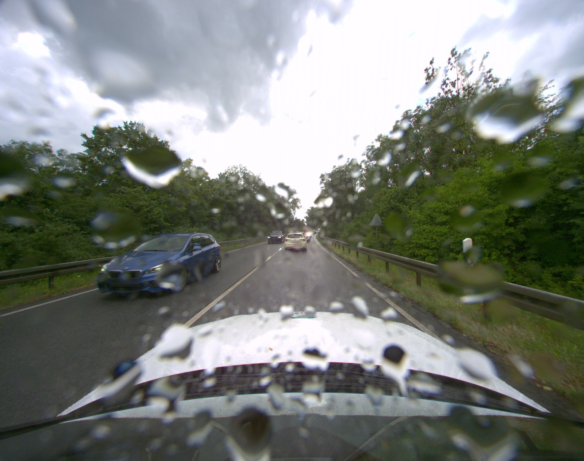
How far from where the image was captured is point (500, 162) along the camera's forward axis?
21.6 feet

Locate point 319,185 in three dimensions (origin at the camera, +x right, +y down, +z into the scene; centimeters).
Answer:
(352, -638, 3253)

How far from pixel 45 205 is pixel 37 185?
87 cm

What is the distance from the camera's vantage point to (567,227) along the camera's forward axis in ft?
17.0

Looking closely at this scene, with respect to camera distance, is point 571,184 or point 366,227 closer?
point 571,184

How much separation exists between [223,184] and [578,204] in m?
32.8

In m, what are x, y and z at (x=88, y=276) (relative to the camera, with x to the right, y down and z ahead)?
(-7.61, 1.71, 7.99)

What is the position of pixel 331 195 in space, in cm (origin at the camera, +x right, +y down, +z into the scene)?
(492, -470, 3049)

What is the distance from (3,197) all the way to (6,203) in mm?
634

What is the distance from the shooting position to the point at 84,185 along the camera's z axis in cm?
1485

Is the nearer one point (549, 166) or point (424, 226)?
point (549, 166)

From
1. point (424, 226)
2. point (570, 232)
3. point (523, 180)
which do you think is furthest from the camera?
point (424, 226)

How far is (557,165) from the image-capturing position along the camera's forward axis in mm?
5375

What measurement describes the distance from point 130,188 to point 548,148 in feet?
70.9

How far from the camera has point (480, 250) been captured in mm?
6073

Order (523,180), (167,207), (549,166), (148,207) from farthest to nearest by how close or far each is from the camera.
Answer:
(167,207) > (148,207) > (523,180) > (549,166)

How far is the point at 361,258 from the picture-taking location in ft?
37.4

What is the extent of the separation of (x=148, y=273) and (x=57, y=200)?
28.1 ft

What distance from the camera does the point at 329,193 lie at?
35.6m

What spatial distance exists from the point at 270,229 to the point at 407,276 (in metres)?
47.4

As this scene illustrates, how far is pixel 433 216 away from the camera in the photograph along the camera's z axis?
8.23 meters

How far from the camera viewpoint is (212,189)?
29.4m

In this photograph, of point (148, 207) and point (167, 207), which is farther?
point (167, 207)
